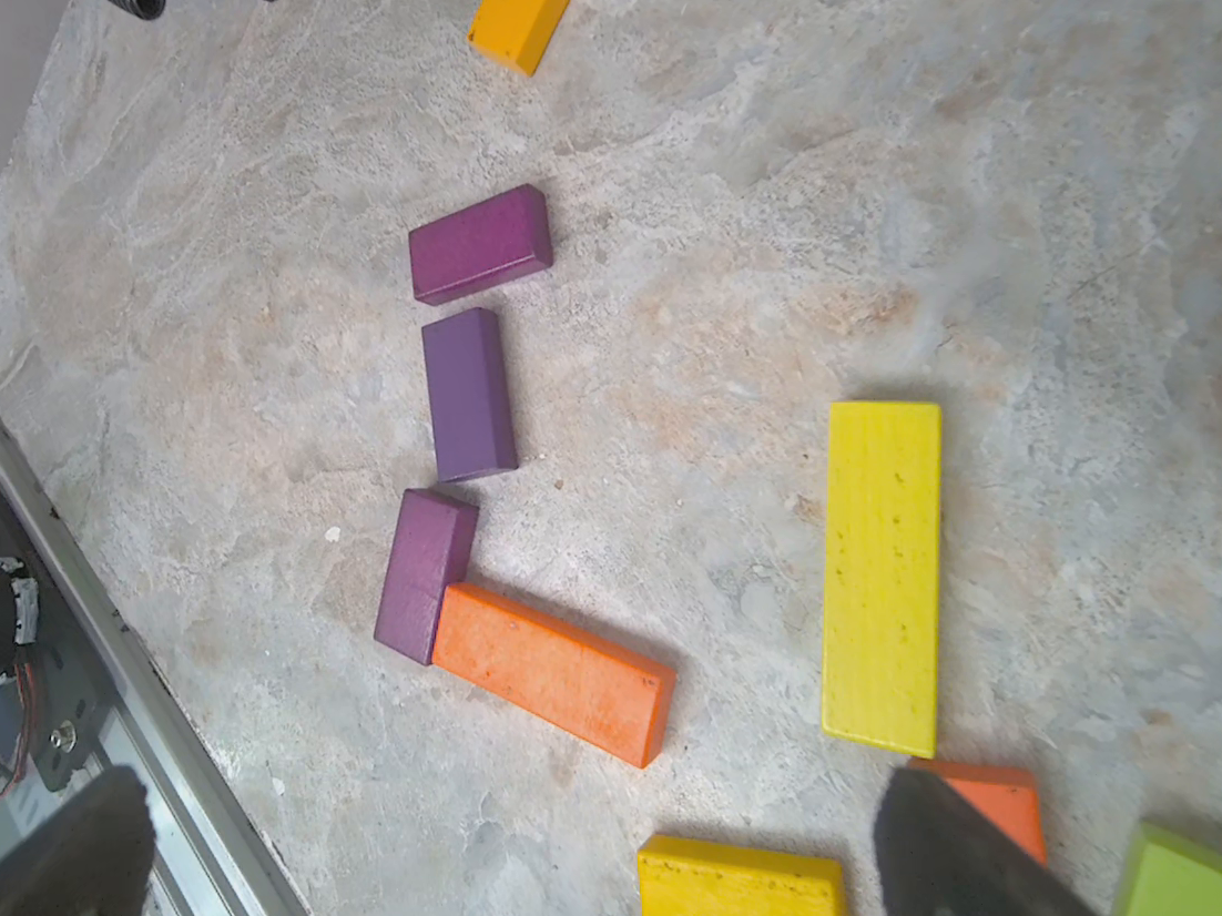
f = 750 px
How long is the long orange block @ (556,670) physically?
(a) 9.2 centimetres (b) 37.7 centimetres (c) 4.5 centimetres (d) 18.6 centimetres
a
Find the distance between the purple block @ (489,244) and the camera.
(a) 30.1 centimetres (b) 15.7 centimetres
a
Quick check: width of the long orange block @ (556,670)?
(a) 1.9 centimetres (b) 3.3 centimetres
b
